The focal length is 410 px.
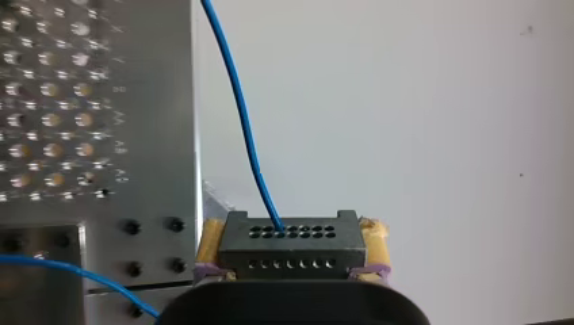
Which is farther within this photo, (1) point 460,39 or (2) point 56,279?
(1) point 460,39

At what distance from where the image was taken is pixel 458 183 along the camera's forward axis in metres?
0.388

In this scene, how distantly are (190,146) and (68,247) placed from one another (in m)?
0.104

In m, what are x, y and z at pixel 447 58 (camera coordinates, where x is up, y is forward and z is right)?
(0.105, 0.373, 0.145)

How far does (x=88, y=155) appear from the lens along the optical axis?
10.93 inches

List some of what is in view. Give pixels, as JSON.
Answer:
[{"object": "black connector", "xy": [293, 243]}]

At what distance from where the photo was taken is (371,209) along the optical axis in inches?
14.63

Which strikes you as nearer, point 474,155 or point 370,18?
point 370,18

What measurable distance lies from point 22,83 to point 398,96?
29.0cm

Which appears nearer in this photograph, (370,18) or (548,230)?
(370,18)

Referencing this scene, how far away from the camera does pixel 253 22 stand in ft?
1.081

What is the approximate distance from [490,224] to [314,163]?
0.624ft

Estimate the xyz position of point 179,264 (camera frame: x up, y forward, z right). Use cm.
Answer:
(-6.6, 29.6, -7.9)

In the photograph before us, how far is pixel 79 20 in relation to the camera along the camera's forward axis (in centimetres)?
27.0

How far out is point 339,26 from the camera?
347 mm

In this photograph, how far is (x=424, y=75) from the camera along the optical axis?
37.0cm

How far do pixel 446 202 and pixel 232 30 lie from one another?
24.8cm

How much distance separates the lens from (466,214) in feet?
1.290
